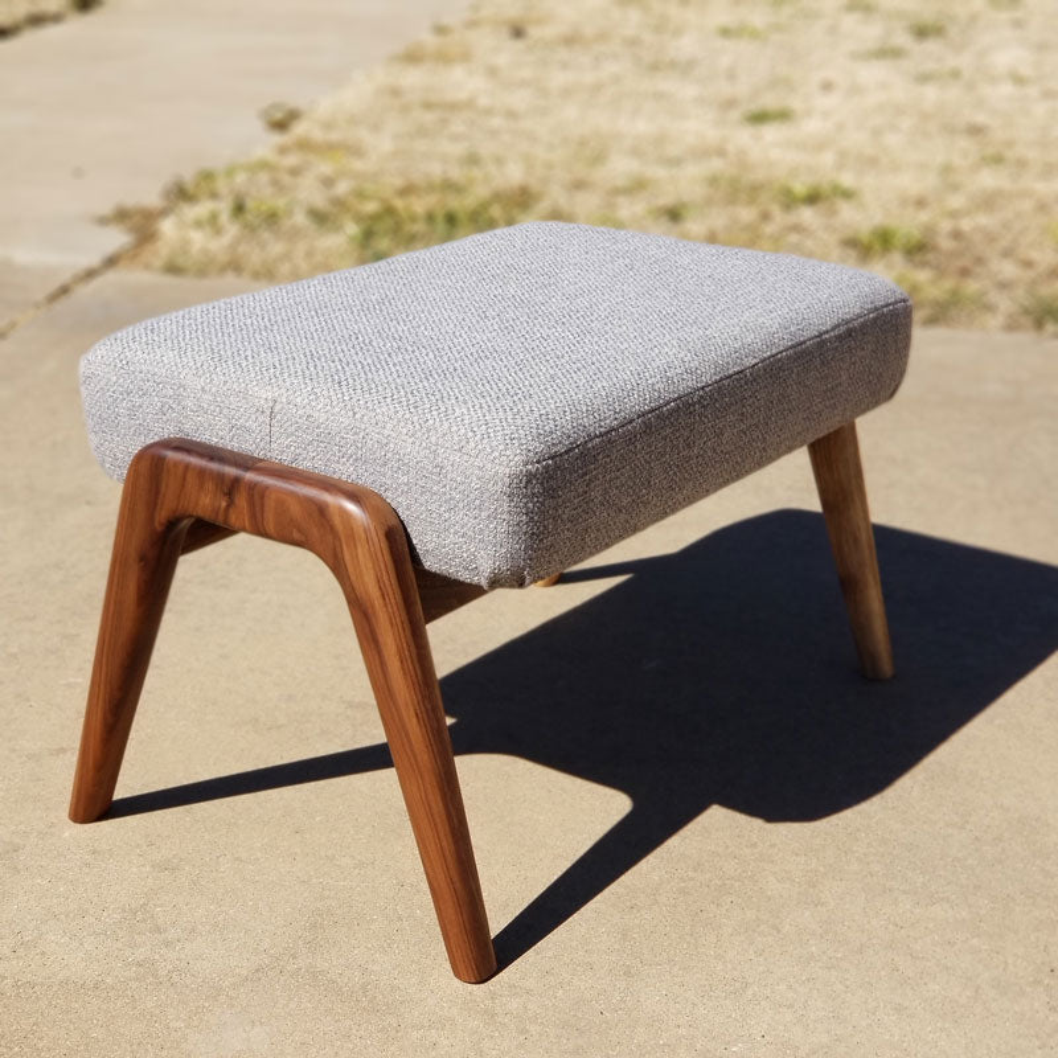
depth at the curved wooden frame at pixel (381, 620): 6ft
true length of the grey fabric cushion: 2ft
the curved wooden frame at pixel (381, 620) estimated length: 2ft
